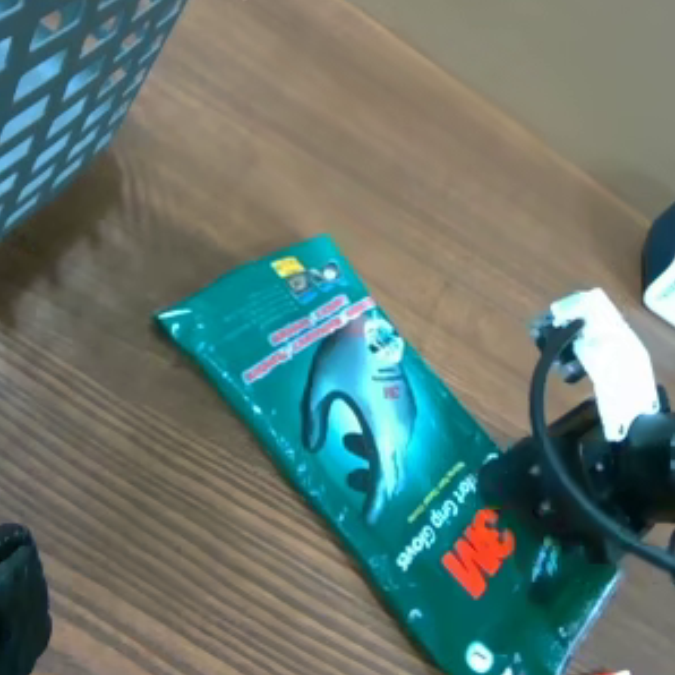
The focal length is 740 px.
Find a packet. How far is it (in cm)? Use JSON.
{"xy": [370, 438], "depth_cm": 41.9}
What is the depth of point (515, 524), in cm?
43.8
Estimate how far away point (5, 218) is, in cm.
35.5
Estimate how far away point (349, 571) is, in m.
0.38
